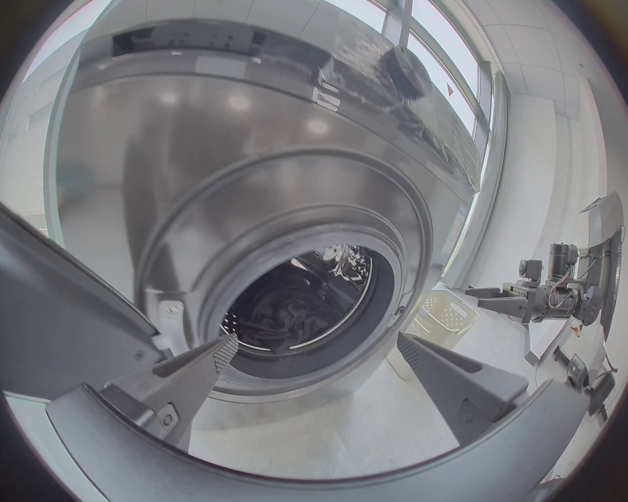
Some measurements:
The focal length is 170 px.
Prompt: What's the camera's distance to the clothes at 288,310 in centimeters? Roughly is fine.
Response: 37 centimeters from the camera.

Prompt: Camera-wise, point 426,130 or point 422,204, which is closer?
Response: Point 426,130.

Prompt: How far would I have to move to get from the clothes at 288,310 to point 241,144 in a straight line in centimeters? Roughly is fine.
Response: Somewhere around 34 centimeters.

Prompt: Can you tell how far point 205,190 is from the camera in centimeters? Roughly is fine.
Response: The depth is 10 centimeters.

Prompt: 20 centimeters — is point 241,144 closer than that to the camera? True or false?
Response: true

